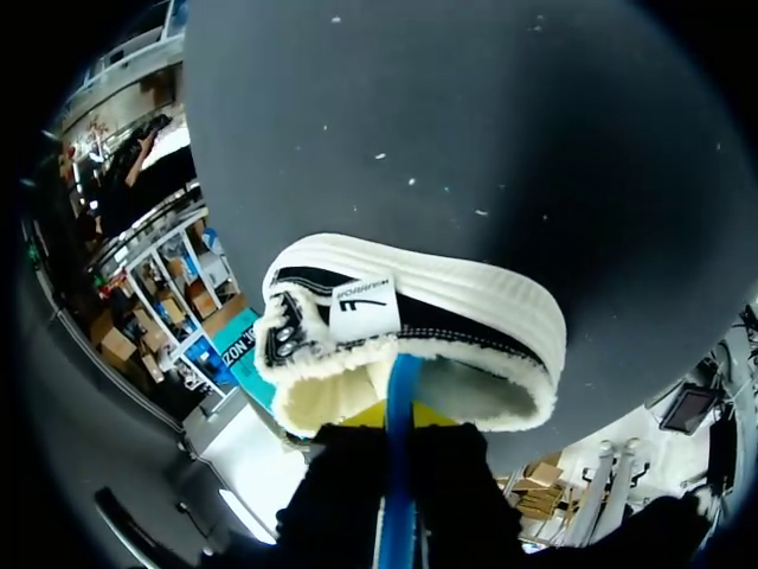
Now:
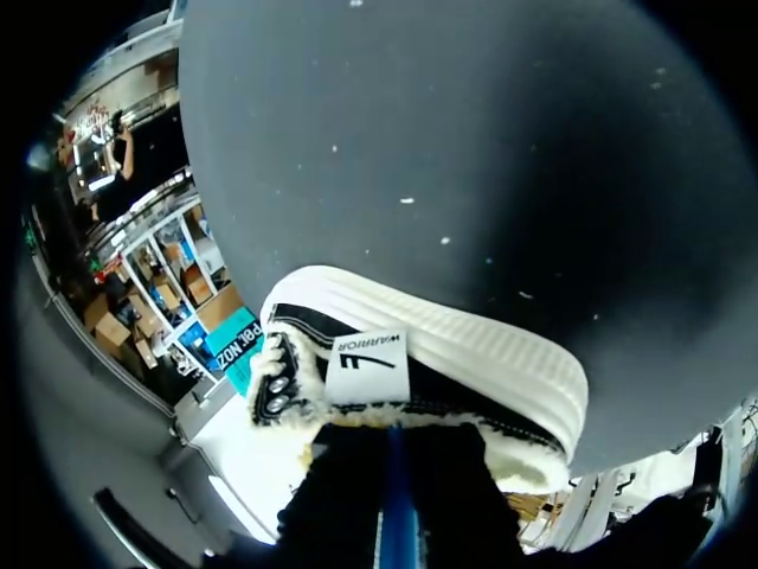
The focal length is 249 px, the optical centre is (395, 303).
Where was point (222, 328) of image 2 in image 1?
[227, 327]
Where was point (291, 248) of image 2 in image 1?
[292, 226]
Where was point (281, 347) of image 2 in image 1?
[283, 304]
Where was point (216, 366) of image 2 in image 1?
[223, 379]
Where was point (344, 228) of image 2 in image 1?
[335, 194]
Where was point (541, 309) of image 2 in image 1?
[502, 228]
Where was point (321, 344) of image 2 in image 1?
[321, 294]
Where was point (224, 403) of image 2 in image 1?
[232, 417]
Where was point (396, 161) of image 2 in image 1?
[371, 129]
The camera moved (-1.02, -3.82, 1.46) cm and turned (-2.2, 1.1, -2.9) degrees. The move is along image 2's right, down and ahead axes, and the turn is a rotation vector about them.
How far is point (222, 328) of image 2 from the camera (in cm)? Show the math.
Match in image 1: (227, 327)
Lens distortion: too large to triangulate
Estimated depth ≈ 51.0 cm
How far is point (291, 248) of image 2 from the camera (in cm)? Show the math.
Match in image 1: (292, 226)
Lens distortion: too large to triangulate
Estimated depth ≈ 19.1 cm
